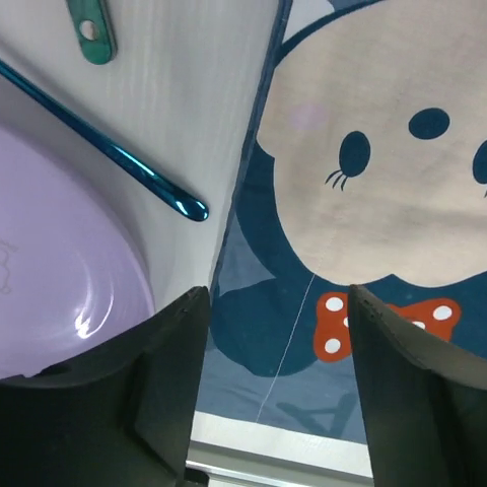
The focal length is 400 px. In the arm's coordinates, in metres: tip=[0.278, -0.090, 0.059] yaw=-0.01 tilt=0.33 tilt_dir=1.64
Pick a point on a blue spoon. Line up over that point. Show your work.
Blue spoon: pixel (157, 183)
Going straight down, the gripper lands at: (279, 239)
Gap right in the picture: about -0.052 m
Gap up in the picture: about 0.028 m
Picture right, in the arm's axes = (cos(yaw), sin(yaw)) = (cos(-0.01), sin(-0.01)) = (1.000, -0.010)
Picture up, in the arm's axes = (-sin(yaw), cos(yaw)) = (0.010, 1.000)
Move = gap right * picture right + gap up * picture up = -0.052 * (1.000, -0.010) + 0.028 * (0.010, 1.000) = (-0.052, 0.029) m
Goal = tip + move = (0.278, -0.090) + (-0.052, 0.029) = (0.226, -0.061) m
Length of the move = sqrt((-0.052)^2 + 0.029^2) = 0.060 m
Lined up before the move (within 0.02 m)? 0.060 >= 0.02, so no
